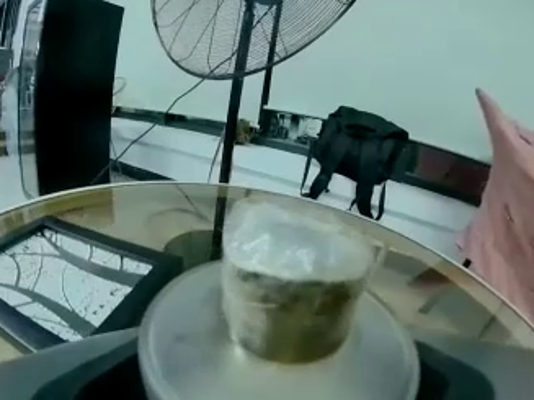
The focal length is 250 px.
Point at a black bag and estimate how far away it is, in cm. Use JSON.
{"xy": [356, 149], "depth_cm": 109.4}
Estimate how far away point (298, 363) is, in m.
0.065
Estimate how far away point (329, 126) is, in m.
1.206
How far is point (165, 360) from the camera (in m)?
0.065
